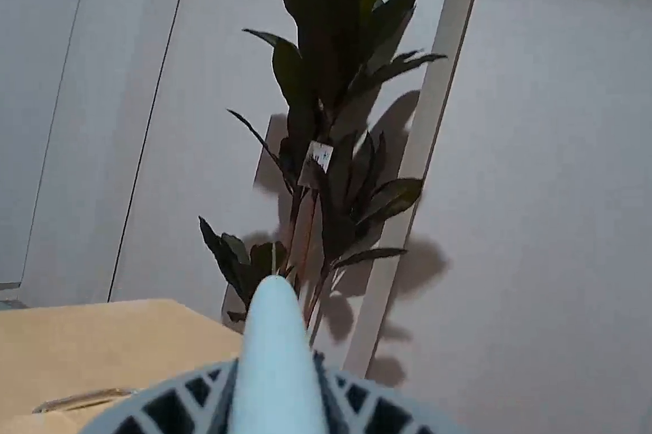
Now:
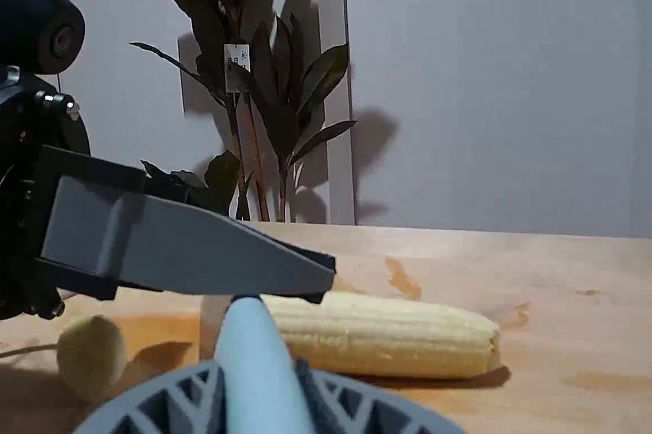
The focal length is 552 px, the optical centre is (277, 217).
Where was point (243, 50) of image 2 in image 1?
[326, 150]
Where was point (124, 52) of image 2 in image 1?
[218, 115]
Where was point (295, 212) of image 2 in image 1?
[323, 313]
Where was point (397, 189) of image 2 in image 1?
[427, 325]
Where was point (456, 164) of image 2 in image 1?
[490, 323]
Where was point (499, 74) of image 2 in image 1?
[559, 253]
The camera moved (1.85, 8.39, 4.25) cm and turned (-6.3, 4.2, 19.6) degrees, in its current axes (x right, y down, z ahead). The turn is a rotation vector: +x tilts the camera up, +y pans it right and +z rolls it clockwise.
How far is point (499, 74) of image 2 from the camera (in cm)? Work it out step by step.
Same point in image 1: (559, 253)
Lens distortion: too large to triangulate
Estimated depth ~ 148.2 cm
